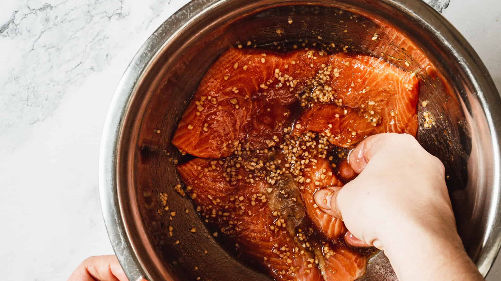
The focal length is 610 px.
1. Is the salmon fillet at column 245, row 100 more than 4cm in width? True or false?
True
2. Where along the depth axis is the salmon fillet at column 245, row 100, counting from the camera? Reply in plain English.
The salmon fillet at column 245, row 100 appears at a camera distance of 45.0cm.
